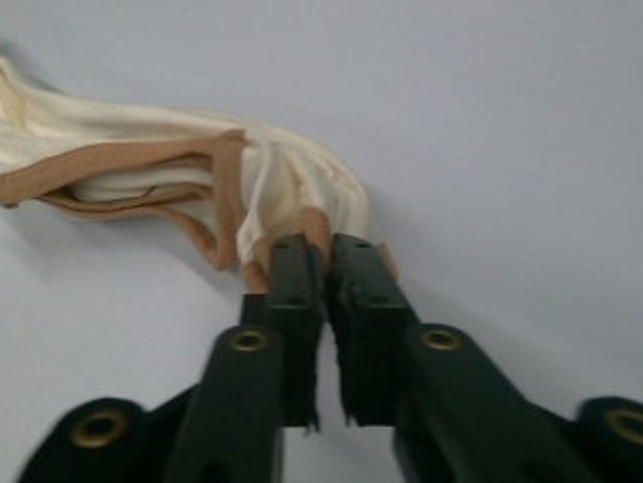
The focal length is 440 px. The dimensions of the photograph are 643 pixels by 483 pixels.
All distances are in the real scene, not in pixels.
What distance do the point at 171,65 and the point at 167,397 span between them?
0.578 feet

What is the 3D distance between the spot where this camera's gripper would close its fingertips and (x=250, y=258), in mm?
22

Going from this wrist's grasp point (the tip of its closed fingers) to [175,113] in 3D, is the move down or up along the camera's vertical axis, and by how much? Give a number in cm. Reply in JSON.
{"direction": "up", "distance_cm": 5.7}

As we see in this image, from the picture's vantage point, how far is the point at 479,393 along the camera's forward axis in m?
0.059

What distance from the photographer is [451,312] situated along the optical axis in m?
0.146

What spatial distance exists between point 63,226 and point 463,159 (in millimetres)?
172

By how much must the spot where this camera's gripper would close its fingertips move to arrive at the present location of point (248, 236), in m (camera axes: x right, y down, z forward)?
(-0.019, -0.008, 0.012)

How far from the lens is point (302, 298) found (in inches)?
3.08

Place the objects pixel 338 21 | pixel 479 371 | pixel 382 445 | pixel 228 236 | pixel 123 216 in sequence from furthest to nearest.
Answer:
1. pixel 338 21
2. pixel 123 216
3. pixel 228 236
4. pixel 382 445
5. pixel 479 371

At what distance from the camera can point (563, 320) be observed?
14.1cm

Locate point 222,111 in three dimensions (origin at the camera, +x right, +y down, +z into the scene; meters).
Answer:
(-0.048, -0.062, 0.207)

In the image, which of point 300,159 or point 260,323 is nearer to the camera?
point 260,323

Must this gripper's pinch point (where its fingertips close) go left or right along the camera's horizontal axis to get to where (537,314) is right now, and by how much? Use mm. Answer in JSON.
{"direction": "right", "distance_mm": 69}

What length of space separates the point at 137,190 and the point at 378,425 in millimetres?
132

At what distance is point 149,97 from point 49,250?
0.093 m

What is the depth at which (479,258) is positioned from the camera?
154 millimetres

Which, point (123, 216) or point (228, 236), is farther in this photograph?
point (123, 216)

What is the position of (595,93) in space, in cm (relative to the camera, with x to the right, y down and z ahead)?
(10.9, -5.9, 18.5)

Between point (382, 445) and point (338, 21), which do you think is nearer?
point (382, 445)

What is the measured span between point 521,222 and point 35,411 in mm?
184

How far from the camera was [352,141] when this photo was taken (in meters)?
0.187

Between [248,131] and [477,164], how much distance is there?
8.8 centimetres

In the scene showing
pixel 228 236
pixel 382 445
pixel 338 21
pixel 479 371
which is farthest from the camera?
pixel 338 21

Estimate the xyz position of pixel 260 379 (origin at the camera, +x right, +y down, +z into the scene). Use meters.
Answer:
(-0.009, 0.019, 0.061)

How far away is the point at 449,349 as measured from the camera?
0.069 metres

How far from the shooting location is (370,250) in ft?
0.322

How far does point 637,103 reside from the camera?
0.180m
